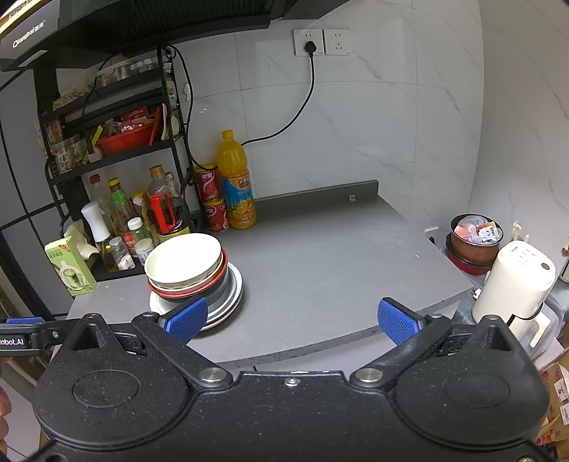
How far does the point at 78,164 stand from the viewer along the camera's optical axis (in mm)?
543

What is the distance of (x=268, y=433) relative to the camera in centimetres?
3.9

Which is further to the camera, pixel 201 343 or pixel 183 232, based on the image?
pixel 183 232

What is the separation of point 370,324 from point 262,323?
7.89 inches

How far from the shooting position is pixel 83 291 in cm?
54.9

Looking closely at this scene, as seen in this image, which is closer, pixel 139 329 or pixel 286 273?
pixel 139 329

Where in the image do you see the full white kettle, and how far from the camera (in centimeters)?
[516,288], 49.3 centimeters

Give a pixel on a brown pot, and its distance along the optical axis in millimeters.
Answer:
(474, 242), 794 millimeters

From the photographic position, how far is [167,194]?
1.827ft

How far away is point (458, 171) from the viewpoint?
944 millimetres

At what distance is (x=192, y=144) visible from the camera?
26.77 inches

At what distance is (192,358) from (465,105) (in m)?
1.147

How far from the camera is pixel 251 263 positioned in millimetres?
630

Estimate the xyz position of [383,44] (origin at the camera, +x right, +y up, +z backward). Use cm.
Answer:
(27.8, 58.3, -62.9)

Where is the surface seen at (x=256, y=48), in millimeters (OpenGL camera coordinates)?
(-99, 496, -579)

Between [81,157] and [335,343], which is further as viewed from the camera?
[81,157]

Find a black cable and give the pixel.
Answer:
(313, 72)

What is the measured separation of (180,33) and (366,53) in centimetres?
52.6

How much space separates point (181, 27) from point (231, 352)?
2.298 feet

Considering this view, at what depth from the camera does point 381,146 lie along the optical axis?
81.6 centimetres
